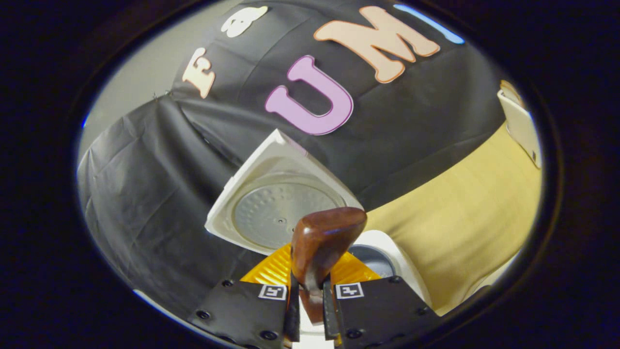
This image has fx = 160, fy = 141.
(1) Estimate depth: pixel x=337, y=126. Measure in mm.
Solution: 528 millimeters.
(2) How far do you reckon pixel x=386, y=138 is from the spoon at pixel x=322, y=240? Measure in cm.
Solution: About 52.9 centimeters, straight-line.
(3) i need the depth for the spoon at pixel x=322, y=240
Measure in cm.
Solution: Depth: 6.4 centimeters.
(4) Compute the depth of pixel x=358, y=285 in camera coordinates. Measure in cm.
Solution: I'd estimate 6.5 centimeters.
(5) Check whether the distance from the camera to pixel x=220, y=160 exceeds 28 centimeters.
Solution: Yes
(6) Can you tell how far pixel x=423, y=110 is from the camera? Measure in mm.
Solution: That's 376 millimeters.
